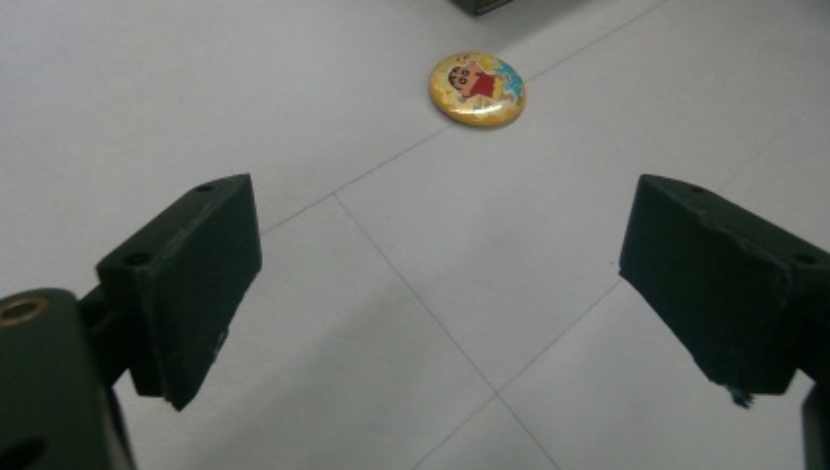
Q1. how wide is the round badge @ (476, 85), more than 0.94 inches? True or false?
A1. true

